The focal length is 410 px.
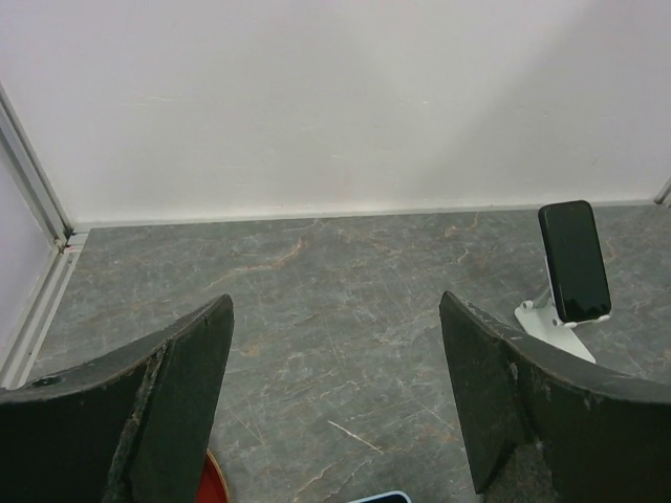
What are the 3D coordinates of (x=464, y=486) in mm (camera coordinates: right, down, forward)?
(129, 244, 424)

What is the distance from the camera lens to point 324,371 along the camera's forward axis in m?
0.511

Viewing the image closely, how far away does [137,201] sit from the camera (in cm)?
69.0

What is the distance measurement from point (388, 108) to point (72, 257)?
21.68 inches

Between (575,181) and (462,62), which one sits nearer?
(462,62)

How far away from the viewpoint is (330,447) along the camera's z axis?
445 millimetres

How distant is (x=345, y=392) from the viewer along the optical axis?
0.492 m

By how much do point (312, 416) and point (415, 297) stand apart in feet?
0.775

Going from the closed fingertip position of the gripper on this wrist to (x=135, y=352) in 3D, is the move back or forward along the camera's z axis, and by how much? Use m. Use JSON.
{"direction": "back", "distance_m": 0.057}

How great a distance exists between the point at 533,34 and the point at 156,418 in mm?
711

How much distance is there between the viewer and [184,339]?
4.02 inches

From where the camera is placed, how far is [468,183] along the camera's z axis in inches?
30.54

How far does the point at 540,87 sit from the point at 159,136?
0.610m

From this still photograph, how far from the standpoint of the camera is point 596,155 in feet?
2.549

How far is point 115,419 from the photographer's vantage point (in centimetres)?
7.1

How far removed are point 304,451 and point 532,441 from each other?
1.341 feet

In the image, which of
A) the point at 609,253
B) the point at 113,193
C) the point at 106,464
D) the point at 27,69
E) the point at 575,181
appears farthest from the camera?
the point at 575,181

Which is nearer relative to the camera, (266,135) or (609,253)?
(266,135)

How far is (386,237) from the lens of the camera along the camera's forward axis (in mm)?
705

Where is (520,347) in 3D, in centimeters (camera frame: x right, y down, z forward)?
(4.1, 2.2, 9.4)

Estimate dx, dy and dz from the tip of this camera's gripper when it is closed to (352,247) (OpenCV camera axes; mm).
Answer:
(20, -27, 531)

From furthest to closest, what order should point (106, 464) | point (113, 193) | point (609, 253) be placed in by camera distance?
point (609, 253), point (113, 193), point (106, 464)

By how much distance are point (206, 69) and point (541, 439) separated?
61.4 centimetres

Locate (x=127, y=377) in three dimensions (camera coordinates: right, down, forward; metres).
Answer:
(-0.040, 0.023, 0.076)

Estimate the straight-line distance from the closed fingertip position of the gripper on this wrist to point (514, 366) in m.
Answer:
0.073

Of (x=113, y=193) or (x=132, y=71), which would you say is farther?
(x=113, y=193)

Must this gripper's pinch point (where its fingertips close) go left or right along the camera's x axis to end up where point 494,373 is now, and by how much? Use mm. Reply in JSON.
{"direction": "right", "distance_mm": 38}
